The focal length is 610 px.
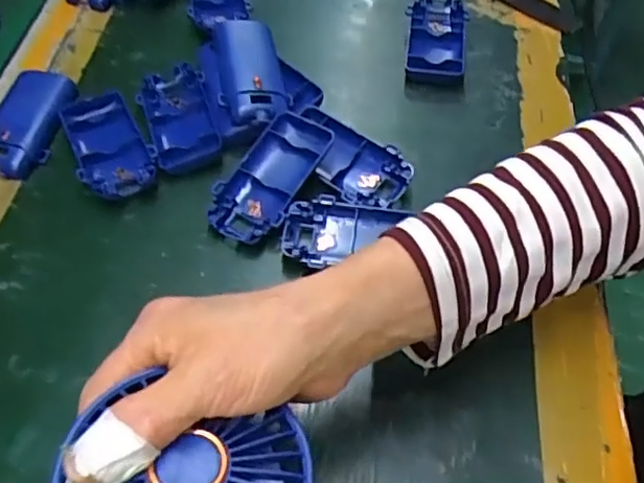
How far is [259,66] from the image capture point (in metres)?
0.422

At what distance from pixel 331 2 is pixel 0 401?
1.365 ft

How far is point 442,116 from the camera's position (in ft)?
1.506

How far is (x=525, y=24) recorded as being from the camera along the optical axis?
1.685ft

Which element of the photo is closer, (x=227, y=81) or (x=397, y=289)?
(x=397, y=289)

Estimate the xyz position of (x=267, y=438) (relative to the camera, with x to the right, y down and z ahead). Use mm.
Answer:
(-20, 72, 221)

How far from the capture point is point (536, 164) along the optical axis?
282 millimetres

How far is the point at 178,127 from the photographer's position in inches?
17.08

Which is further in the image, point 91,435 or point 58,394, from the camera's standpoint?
point 58,394

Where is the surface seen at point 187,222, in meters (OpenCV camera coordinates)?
(-0.086, -0.012, 0.389)

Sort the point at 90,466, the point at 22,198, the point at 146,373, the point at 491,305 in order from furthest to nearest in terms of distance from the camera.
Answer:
the point at 22,198 > the point at 491,305 > the point at 146,373 > the point at 90,466

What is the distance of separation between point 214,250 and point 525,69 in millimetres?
287

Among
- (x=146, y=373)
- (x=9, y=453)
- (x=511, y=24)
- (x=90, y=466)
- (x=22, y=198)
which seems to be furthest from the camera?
(x=511, y=24)

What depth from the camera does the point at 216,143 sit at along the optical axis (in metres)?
0.412

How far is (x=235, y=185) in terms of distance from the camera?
1.297 ft

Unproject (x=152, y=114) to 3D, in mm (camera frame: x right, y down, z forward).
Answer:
(-123, -92, 438)

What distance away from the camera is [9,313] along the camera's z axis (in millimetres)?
353

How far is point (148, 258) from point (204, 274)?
37mm

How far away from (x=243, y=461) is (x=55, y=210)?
25.4cm

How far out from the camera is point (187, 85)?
449 mm

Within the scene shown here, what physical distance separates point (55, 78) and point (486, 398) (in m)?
0.373

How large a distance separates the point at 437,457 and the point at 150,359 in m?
0.162

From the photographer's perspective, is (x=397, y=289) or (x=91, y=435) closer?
(x=91, y=435)
